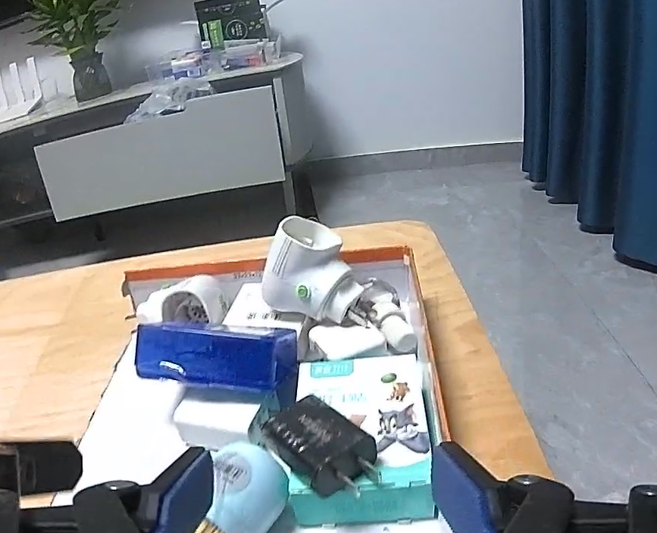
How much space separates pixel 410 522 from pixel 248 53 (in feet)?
4.25

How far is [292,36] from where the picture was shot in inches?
60.50

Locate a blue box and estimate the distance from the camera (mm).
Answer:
(215, 355), 297 mm

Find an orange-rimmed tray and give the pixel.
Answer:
[413,306]

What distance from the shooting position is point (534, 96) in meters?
1.43

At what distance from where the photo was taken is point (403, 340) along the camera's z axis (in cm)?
34.9

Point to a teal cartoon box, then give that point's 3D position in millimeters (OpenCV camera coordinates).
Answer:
[370, 404], at (22, 70, 282)

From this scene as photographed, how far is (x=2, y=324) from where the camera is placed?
0.47m

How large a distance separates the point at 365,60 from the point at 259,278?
1.33 metres

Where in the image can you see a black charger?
(317,442)

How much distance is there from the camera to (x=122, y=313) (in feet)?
1.51

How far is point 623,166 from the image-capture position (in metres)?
1.12

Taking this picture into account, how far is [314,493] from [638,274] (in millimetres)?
1111

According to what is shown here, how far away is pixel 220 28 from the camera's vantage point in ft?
4.69

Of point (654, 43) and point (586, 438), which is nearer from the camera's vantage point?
point (586, 438)

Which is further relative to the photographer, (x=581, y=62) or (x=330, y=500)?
(x=581, y=62)

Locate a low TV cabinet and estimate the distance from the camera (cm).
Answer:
[166, 154], 121.9 cm

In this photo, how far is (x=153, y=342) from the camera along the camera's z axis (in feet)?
1.00

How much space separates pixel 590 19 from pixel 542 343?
73.8cm

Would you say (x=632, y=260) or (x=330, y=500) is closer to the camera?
(x=330, y=500)

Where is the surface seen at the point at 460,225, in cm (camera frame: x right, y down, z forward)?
(32.8, -10.4, 138.8)

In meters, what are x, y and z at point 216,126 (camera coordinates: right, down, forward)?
(-0.243, -0.310, 1.200)

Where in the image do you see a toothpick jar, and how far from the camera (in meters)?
(234, 510), 0.218 meters
